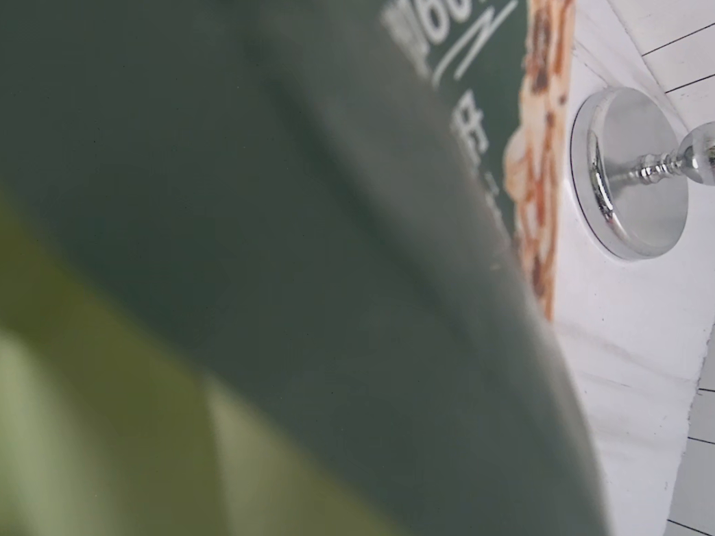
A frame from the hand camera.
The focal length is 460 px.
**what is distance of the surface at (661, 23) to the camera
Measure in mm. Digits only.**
456

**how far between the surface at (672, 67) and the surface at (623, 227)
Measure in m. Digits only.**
0.216

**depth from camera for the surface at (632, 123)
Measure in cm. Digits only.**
42.0

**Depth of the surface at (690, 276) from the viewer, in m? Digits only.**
0.479

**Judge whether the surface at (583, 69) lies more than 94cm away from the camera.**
nope

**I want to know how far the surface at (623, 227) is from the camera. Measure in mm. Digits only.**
400

